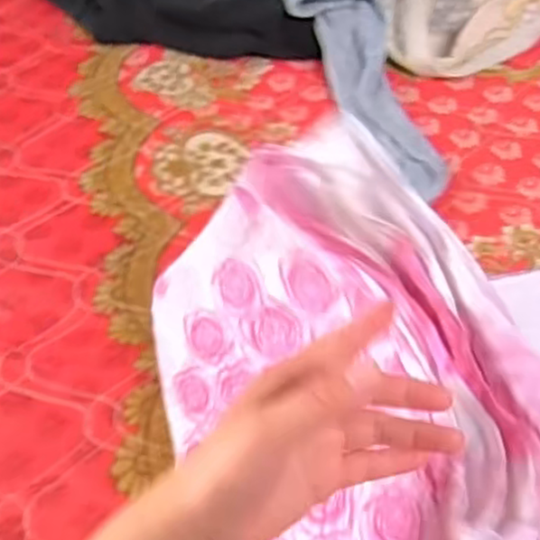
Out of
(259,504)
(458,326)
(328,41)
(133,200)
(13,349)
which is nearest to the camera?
(259,504)

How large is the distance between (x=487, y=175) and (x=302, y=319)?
0.393m

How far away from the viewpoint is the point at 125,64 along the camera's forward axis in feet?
3.214

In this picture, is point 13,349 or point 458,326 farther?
point 13,349

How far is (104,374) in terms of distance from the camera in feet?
2.029

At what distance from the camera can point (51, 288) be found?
701 millimetres

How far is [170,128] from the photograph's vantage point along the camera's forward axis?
878mm

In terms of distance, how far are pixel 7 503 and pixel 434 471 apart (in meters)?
0.338

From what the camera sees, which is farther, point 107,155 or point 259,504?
point 107,155

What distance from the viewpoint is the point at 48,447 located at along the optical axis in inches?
22.50

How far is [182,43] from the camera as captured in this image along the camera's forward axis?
3.245 feet

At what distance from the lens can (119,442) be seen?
56.8cm

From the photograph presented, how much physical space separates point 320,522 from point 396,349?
11.6cm

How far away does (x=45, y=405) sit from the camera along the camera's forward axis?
1.969 ft

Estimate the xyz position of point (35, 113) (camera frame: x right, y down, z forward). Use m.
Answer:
(-0.287, -0.188, 0.907)

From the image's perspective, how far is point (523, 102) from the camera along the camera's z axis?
0.883 meters

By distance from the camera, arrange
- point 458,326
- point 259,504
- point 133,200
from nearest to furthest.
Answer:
point 259,504 → point 458,326 → point 133,200

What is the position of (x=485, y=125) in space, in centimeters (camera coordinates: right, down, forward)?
(24.6, -16.2, 85.9)

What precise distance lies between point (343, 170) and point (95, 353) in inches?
12.21

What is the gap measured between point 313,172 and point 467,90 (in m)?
0.527

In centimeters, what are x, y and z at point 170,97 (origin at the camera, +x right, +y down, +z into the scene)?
(-12.4, -20.9, 92.7)

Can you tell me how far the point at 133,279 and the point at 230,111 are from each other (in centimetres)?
29.3

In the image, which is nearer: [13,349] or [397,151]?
[13,349]
